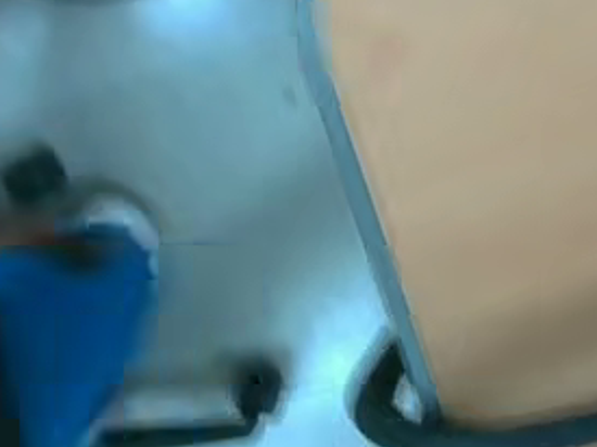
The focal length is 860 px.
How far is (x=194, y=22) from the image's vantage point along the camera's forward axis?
1.039 m

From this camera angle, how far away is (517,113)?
0.247 metres

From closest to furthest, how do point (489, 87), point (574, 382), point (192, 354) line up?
point (489, 87) → point (574, 382) → point (192, 354)

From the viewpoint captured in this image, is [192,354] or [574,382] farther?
[192,354]

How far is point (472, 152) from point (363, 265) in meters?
0.839

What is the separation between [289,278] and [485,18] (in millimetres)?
893

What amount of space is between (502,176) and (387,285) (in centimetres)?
5.3

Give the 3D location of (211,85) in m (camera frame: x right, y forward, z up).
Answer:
(-0.102, 1.060, 0.168)

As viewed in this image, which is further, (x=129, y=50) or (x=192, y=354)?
(x=192, y=354)

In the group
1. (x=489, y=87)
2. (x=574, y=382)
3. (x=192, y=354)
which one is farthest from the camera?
(x=192, y=354)

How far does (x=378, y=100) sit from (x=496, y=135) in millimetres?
37

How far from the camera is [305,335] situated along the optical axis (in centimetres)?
114.4

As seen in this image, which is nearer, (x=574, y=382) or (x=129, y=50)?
(x=574, y=382)

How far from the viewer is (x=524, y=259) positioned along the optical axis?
0.263 m

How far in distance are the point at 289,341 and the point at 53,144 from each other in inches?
15.66

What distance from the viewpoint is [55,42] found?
1.090 metres

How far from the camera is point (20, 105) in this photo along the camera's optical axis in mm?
1133

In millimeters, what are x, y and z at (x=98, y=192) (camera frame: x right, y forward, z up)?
(-255, 1149, 41)

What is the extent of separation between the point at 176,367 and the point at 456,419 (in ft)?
3.149

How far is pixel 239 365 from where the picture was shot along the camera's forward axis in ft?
3.892

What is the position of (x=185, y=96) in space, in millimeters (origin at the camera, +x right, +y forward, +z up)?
(-135, 1073, 156)

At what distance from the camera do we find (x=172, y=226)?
1.139 m

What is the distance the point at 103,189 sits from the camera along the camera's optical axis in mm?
1146
